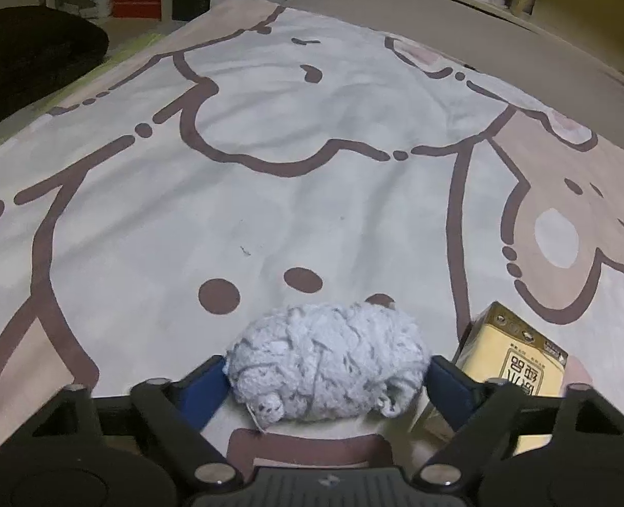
the bed blanket at pixel 278,187 z-depth - 23cm
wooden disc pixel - no wooden disc in this image
